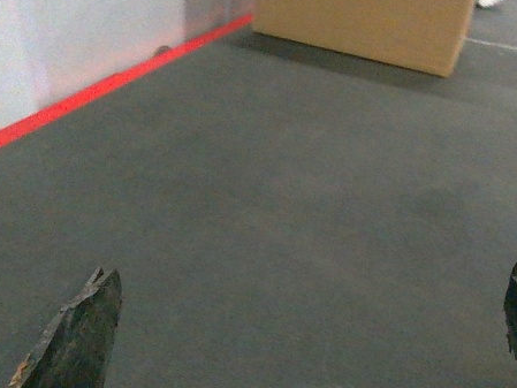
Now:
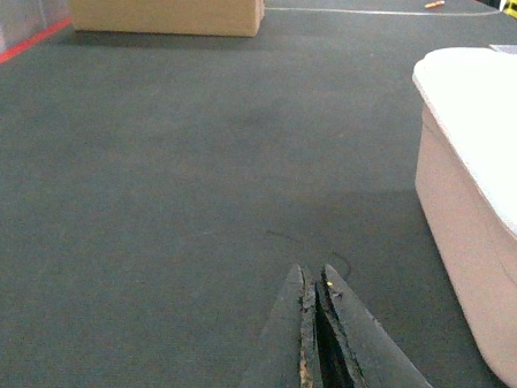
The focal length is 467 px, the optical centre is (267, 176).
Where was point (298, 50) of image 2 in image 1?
[499, 107]
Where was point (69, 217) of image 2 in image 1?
[186, 300]
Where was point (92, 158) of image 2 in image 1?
[232, 214]
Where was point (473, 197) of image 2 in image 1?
out of view
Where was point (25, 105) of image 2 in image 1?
[183, 118]
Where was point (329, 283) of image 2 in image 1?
on the gripper
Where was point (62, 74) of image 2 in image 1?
[229, 85]
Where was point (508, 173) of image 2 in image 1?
out of view
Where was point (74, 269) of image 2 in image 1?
out of view
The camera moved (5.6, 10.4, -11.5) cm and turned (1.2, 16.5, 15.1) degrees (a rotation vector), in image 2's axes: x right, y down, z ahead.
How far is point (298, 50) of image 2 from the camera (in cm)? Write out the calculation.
Same point in image 1: (499, 107)
Lens distortion: small
Corrected for the turn = (499, 107) rotated by (-1.2, -16.5, -15.1) degrees = (328, 86)
Shift in y = 86 - 50 = 36 px
Pixels from centre = 86 - 176 = -90 px
Depth = (focal length · move down - pixels from centre · move ahead) / shift = (467 · 10.4 - (-90) · (-11.5)) / 36 = (4856.8 - 1035) / 36 = 3821.8 / 36 = 106.2 cm
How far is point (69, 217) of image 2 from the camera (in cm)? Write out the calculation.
Same point in image 1: (186, 300)
Lens distortion: small
Corrected for the turn = (186, 300) rotated by (-1.2, -16.5, -15.1) degrees = (78, 359)
Shift in y = 359 - 217 = 142 px
Pixels from centre = 359 - 176 = 183 px
Depth = (focal length · move down - pixels from centre · move ahead) / shift = (467 · 10.4 - 183 · (-11.5)) / 142 = (4856.8 - (-2104.5)) / 142 = 6961.3 / 142 = 49.0 cm
